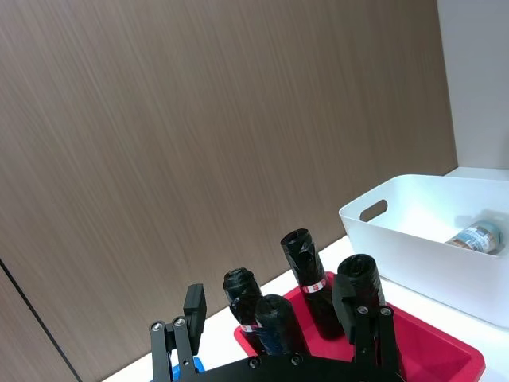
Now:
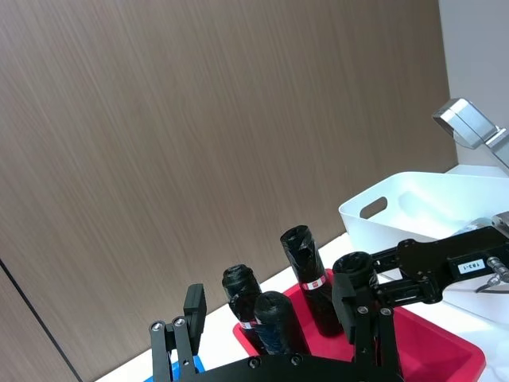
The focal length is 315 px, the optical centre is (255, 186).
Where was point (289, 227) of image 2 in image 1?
[289, 230]
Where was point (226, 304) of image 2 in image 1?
[227, 307]
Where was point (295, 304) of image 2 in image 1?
[296, 307]
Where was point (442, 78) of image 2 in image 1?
[442, 81]
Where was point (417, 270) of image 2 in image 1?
moved
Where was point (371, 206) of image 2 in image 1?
[371, 209]
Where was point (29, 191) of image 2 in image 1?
[30, 193]
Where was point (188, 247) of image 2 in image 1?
[189, 250]
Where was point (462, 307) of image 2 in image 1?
[462, 310]
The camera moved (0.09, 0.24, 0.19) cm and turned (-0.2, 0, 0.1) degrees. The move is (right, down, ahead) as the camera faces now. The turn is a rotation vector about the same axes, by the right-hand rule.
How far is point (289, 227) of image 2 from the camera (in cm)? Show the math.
Same point in image 1: (289, 230)
Lens distortion: small
Corrected for the turn = (289, 230) rotated by (0.2, 0, -0.1) degrees = (289, 229)
Shift in y = 229 − 227 = 2 px, too small to triangulate
Estimated depth ≈ 64.8 cm
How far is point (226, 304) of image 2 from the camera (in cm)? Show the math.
Same point in image 1: (227, 307)
Lens distortion: small
Corrected for the turn = (227, 307) rotated by (0.2, 0, -0.1) degrees = (227, 306)
Shift in y = 306 − 304 = 2 px, too small to triangulate
Estimated depth ≈ 60.8 cm
